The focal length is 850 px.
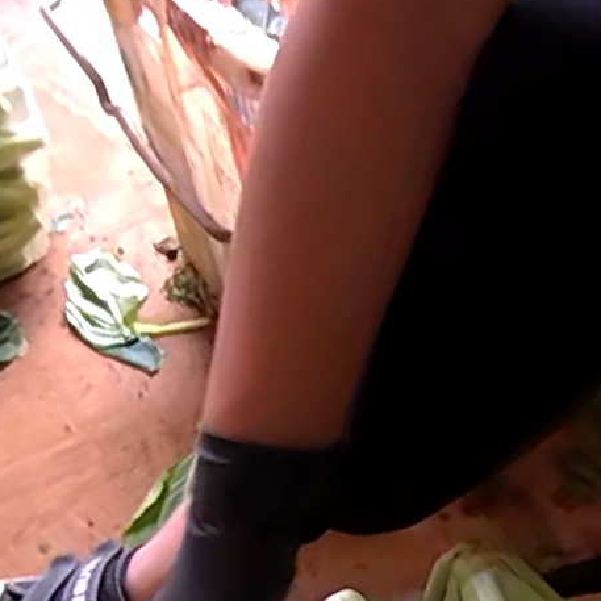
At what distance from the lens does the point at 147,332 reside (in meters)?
0.845

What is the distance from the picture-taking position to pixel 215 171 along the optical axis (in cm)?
64.0

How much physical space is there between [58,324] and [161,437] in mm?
207

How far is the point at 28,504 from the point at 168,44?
0.386 meters

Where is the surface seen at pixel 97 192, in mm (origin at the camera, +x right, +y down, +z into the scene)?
(-251, -128, 1092)

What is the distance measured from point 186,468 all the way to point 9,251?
0.343 m

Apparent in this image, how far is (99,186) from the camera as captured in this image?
1108mm

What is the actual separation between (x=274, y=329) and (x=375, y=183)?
0.216ft

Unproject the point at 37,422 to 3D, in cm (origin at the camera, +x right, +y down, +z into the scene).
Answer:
(-23.9, 11.4, 77.2)

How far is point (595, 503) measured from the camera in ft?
2.126

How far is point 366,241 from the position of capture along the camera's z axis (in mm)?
328

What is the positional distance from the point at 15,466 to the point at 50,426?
50mm

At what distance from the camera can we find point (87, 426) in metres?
0.758

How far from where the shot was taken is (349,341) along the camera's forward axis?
0.334 meters

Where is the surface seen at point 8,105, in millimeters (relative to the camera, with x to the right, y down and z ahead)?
(-286, -185, 878)

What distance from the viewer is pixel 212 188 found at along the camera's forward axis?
2.169 feet

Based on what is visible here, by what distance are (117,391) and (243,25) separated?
1.404 feet

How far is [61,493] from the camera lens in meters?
0.704
